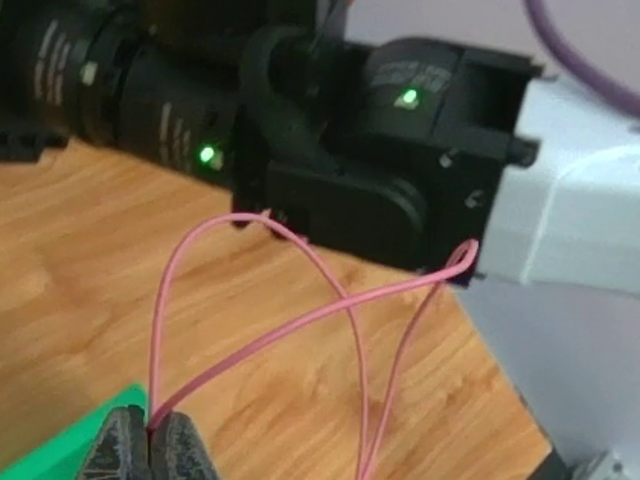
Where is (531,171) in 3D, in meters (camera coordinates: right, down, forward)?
(0.064, -0.021, 0.329)

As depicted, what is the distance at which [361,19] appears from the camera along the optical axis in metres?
0.87

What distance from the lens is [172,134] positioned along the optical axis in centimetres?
35.9

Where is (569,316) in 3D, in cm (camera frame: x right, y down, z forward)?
(20.1, 6.5, 85.9)

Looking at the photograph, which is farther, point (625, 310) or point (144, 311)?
point (625, 310)

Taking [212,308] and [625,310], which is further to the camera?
[625,310]

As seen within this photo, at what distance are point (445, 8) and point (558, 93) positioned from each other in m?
0.50

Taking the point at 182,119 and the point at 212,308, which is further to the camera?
the point at 212,308

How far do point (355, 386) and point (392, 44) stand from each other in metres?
0.37

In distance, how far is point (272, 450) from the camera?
24.30 inches

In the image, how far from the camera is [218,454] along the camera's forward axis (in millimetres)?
587

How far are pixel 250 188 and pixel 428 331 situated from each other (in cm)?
44.6

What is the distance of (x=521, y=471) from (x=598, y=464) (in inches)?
4.26

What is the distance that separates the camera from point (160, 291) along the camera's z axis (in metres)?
0.60

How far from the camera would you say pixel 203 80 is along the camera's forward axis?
352mm

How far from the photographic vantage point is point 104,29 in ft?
1.21

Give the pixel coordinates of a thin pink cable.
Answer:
(264,288)

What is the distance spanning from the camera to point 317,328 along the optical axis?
69.8cm
